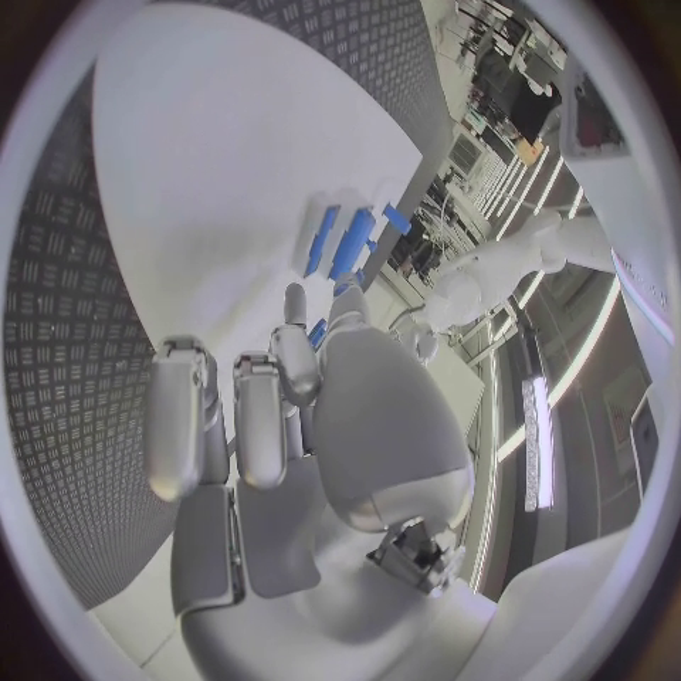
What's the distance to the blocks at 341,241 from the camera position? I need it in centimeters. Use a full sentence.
The blocks at 341,241 is at a depth of 15.6 cm.

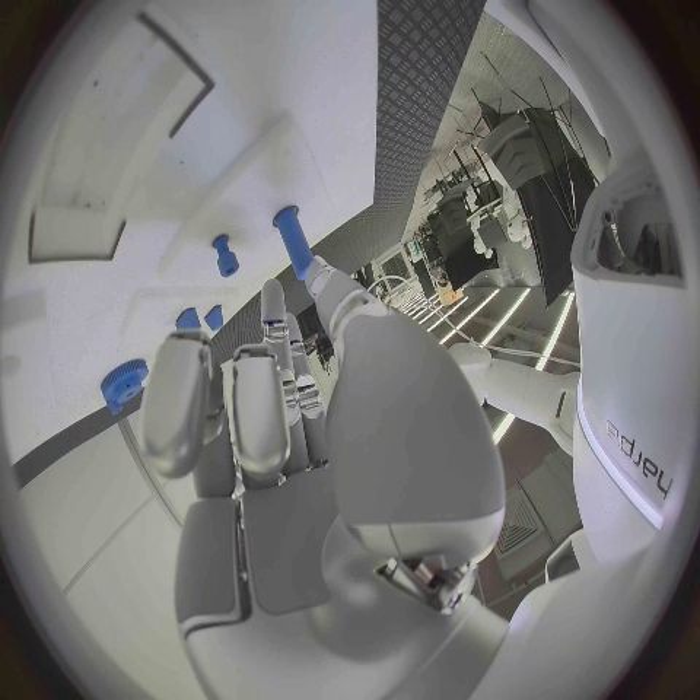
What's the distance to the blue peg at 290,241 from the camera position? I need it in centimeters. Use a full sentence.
The blue peg at 290,241 is at a depth of 11.9 cm.

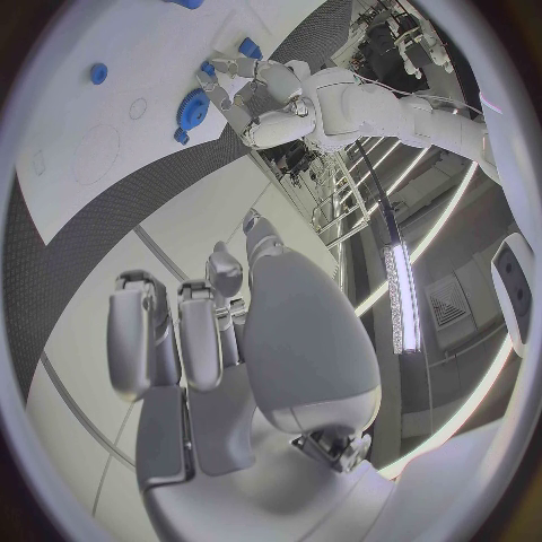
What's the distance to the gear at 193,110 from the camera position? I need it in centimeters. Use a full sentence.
The gear at 193,110 is at a depth of 16.2 cm.

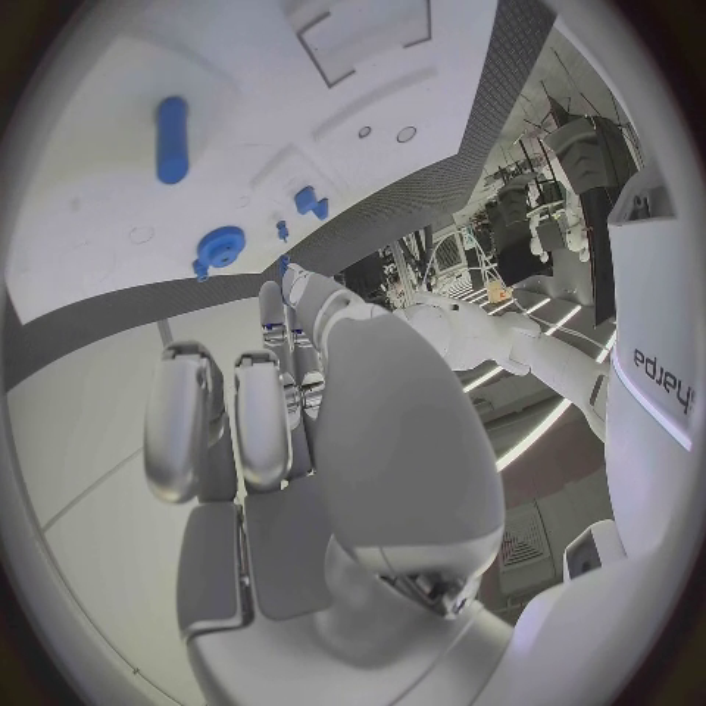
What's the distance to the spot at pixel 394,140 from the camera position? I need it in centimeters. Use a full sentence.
The spot at pixel 394,140 is at a depth of 15.3 cm.

